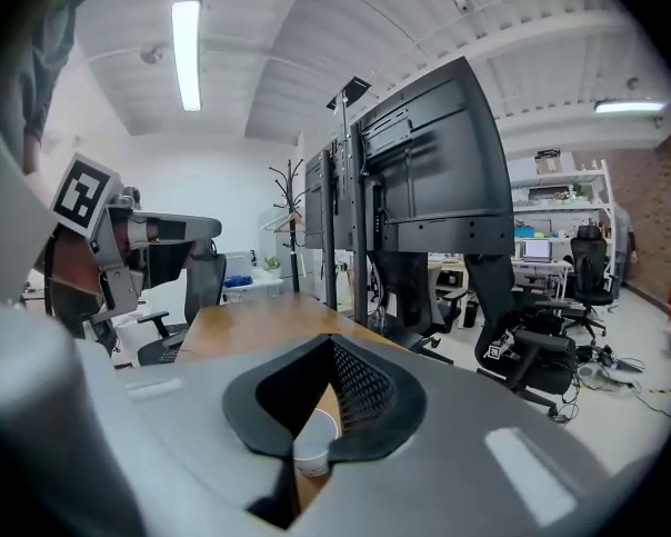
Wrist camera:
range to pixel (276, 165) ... 218.3 centimetres
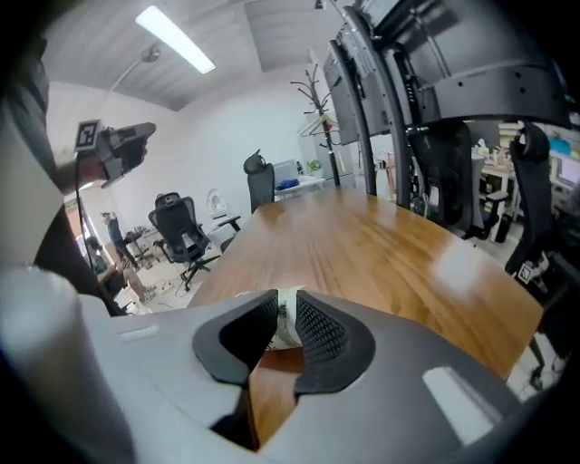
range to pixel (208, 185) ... 208.5 centimetres
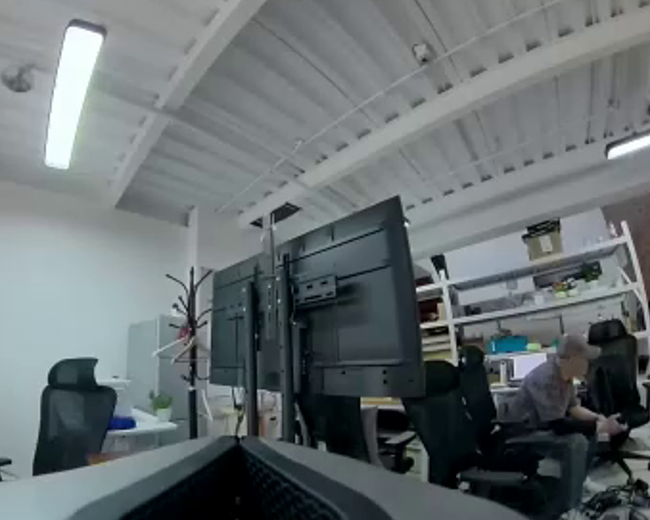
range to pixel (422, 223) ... 363.4 centimetres
